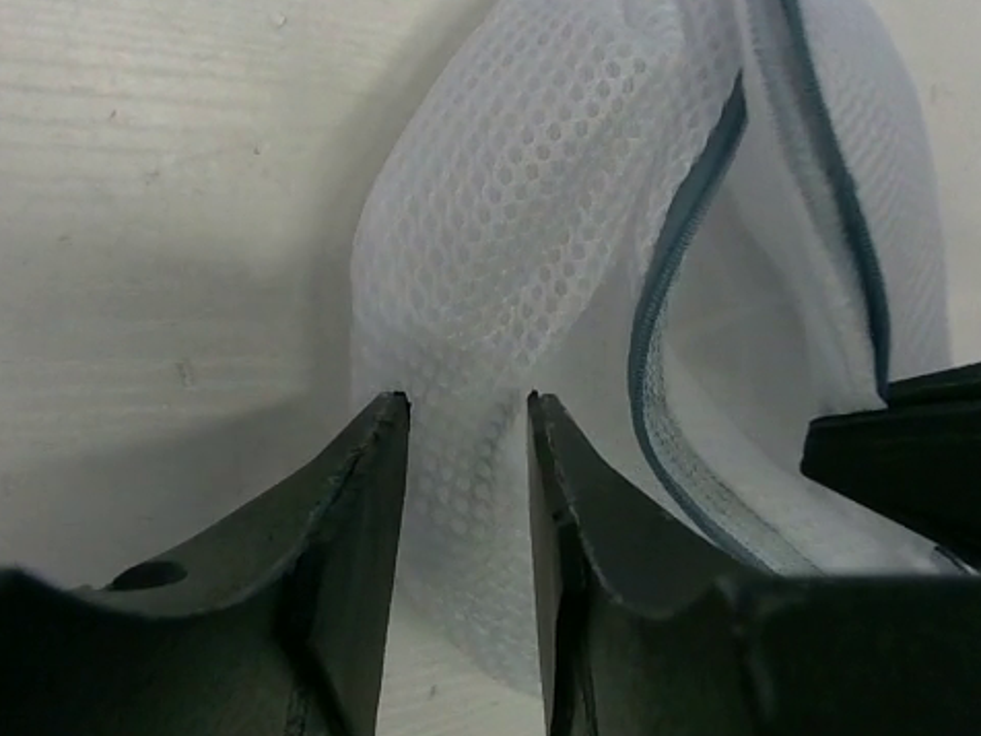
fingertip plane to the laundry bag at (530, 186) (cm): 3.7
required lateral move for the laundry bag at (530, 186): right
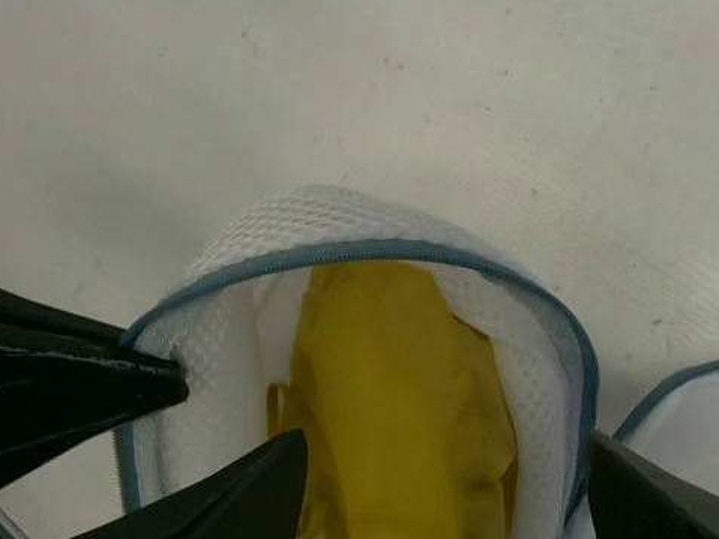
fingertip plane to the bra at (397, 392) (cm): 2.5
required lateral move for the bra at (397, 392): left
